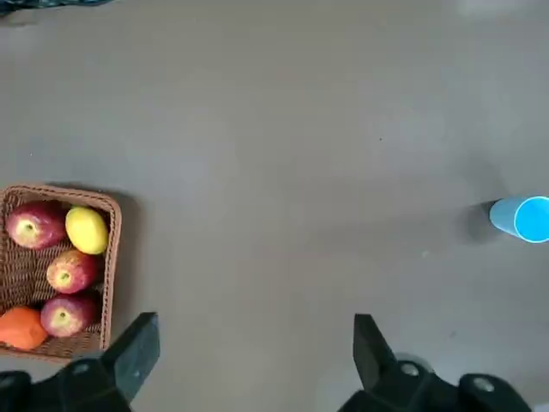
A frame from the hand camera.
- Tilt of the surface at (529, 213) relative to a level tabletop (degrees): 2°
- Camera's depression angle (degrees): 85°
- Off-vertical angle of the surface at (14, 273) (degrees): 32°
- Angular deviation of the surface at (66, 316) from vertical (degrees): 82°
